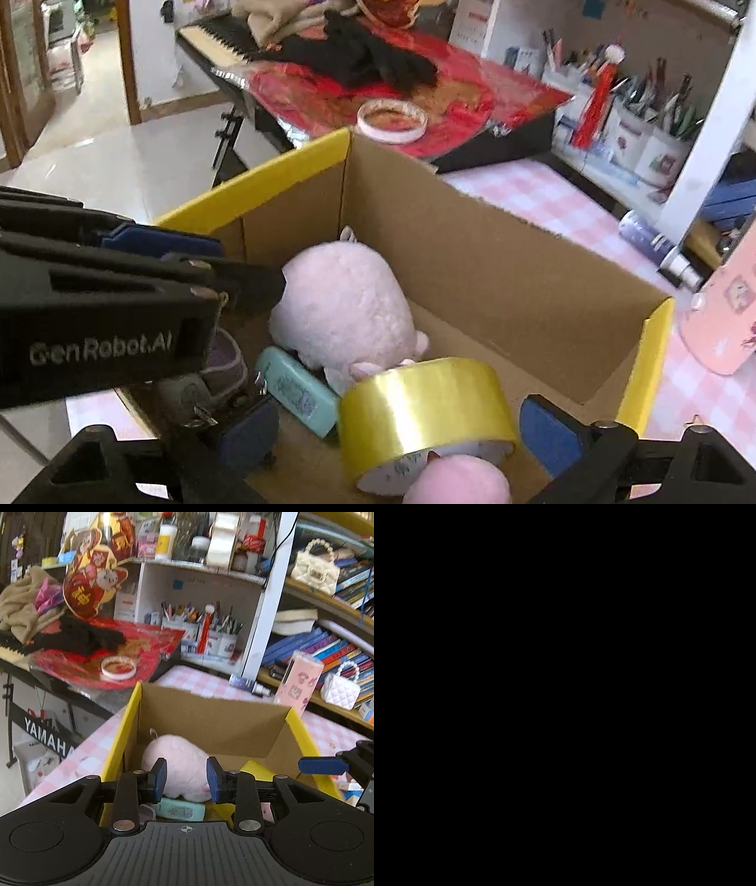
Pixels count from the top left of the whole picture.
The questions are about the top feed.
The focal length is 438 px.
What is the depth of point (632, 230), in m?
0.446
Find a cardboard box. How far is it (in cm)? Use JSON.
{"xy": [505, 266], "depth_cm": 26.6}
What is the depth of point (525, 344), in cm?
28.8
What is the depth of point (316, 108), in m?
0.474
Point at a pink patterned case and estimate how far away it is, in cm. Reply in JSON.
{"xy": [754, 301], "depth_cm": 28.1}
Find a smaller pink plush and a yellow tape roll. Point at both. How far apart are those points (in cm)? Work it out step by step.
Smaller pink plush: pixel (454, 494), depth ≈ 15.7 cm
Yellow tape roll: pixel (424, 415), depth ≈ 18.6 cm
Gap in the image plane ≈ 2.7 cm
Depth gap = 18.6 - 15.7 = 2.9 cm
Total distance = √(gap in the image plane² + depth gap²) = √(2.7² + 2.9²) = 4.0 cm
